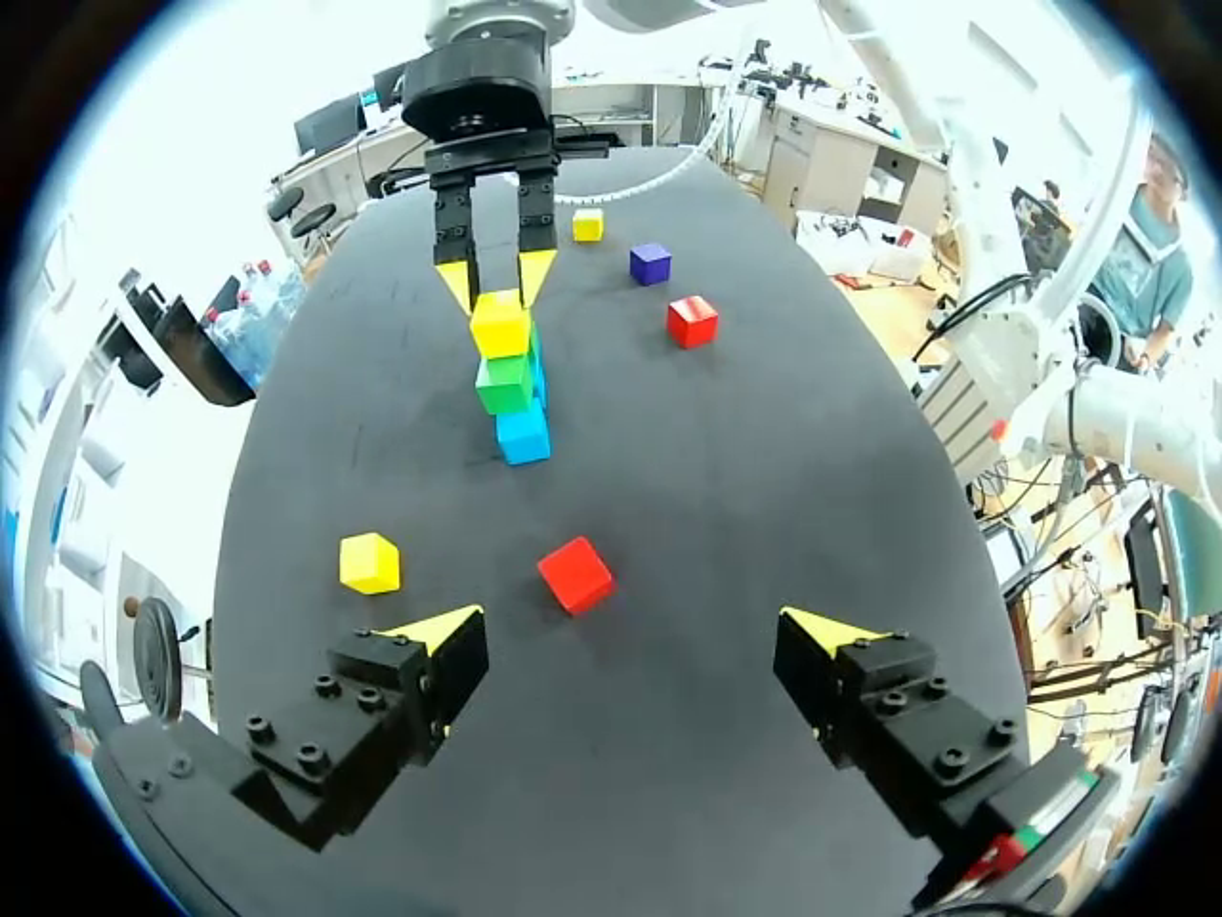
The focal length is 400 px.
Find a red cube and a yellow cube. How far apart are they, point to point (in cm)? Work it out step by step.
Red cube: pixel (575, 572), depth ~ 20.5 cm
Yellow cube: pixel (367, 554), depth ~ 20.5 cm
Offset in the image plane ~ 13.3 cm
Depth offset = 20.5 - 20.5 = 0.0 cm
Straight-line distance = sqrt(offset in the image plane**2 + depth offset**2) = sqrt(13.3**2 + 0.0**2) = 13.3 cm
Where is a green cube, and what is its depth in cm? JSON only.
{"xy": [503, 383], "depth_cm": 23.0}
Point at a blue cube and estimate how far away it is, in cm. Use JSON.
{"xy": [652, 258], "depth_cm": 34.4}
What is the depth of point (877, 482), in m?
0.265
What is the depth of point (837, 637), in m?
0.083
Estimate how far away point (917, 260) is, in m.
1.584
